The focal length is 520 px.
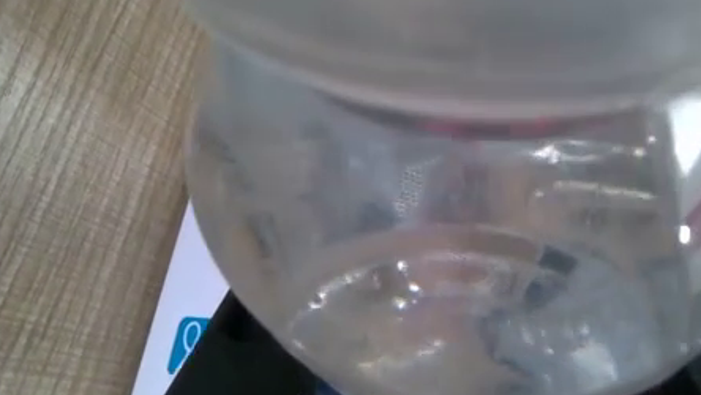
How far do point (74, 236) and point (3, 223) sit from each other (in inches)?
0.69

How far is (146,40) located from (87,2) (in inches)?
0.77

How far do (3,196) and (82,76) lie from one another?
0.04 meters

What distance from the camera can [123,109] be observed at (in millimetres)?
164

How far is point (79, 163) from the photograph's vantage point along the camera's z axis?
151 mm

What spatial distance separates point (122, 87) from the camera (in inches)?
6.46

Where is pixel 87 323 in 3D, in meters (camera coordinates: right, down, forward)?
(-0.072, 0.035, 0.149)

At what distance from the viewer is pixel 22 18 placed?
0.14 m

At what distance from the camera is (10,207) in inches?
5.33

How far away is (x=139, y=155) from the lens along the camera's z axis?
0.17m

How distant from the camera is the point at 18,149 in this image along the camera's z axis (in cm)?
13.8

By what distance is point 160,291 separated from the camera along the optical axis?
170 millimetres

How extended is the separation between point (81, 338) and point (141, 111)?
0.07 meters

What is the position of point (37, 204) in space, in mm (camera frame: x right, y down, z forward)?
(-80, 2, 141)
